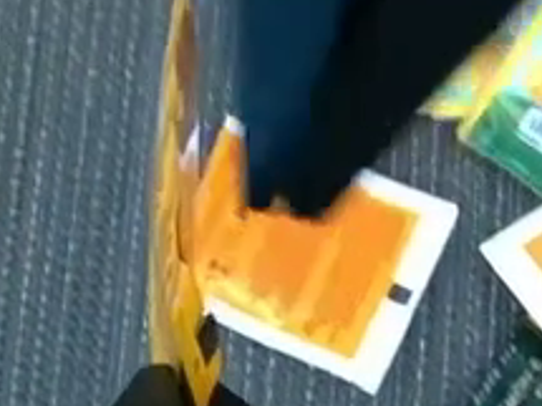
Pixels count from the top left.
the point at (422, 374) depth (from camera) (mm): 285
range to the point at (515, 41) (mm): 299
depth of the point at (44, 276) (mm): 275
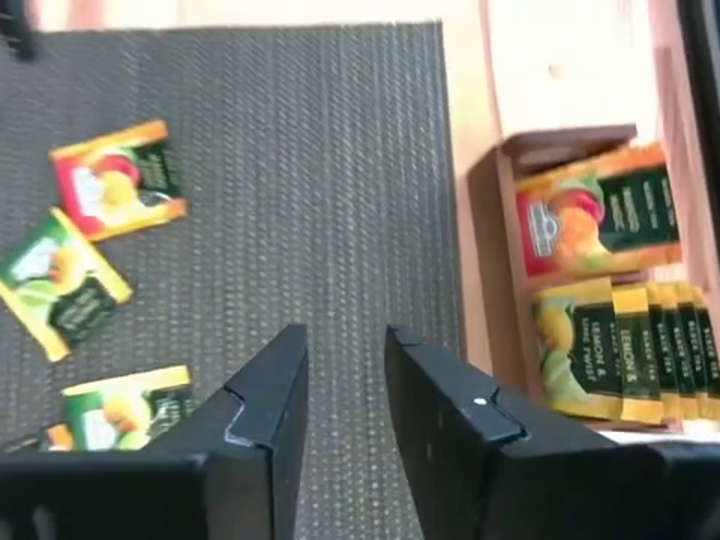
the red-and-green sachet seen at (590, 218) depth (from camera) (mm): 289
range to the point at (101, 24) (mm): 318
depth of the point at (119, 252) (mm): 299
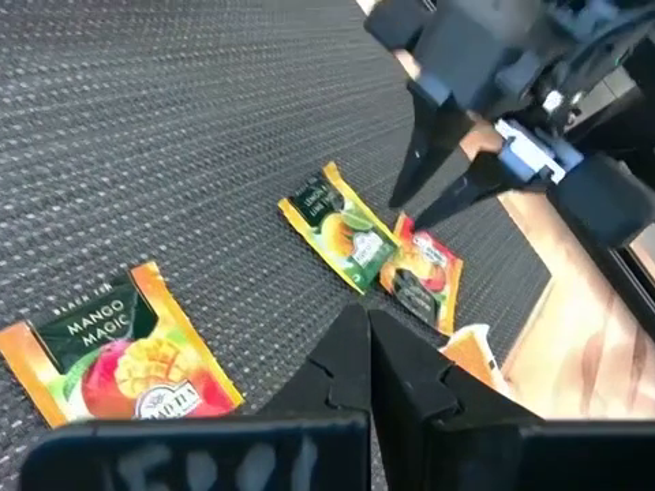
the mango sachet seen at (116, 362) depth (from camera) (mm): 179
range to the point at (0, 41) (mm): 211
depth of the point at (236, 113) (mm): 280
